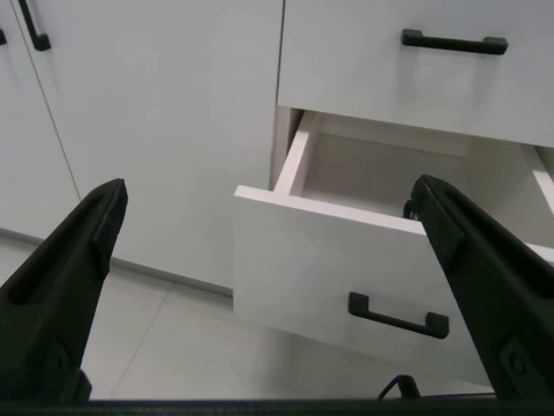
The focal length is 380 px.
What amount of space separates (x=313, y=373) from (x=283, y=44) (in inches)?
24.67

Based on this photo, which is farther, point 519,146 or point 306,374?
point 306,374

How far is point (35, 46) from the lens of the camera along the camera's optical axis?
0.510 metres

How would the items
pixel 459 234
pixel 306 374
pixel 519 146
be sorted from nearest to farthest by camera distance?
1. pixel 459 234
2. pixel 519 146
3. pixel 306 374

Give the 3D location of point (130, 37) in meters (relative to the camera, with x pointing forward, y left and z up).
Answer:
(0.494, 0.197, 0.229)

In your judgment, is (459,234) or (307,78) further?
(307,78)

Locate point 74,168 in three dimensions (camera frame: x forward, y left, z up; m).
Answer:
(0.662, 0.371, 0.073)

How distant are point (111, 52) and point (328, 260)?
1.352 feet

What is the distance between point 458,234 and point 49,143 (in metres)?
0.709

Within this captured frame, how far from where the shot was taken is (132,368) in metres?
0.751

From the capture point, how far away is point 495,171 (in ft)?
2.003

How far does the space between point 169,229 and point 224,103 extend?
0.958 ft

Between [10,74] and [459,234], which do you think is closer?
[459,234]

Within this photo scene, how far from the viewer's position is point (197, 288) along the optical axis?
872 mm

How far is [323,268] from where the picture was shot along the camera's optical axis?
0.396 meters

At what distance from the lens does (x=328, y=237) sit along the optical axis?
367 millimetres

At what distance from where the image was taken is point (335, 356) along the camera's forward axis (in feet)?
2.633

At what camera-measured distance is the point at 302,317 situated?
1.510 ft

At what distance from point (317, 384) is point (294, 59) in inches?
24.25

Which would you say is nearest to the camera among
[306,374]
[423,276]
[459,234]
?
[459,234]

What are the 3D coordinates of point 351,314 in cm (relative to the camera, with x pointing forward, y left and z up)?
(43.7, -8.4, -12.2)

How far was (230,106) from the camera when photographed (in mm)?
528

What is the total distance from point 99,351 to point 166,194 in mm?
390
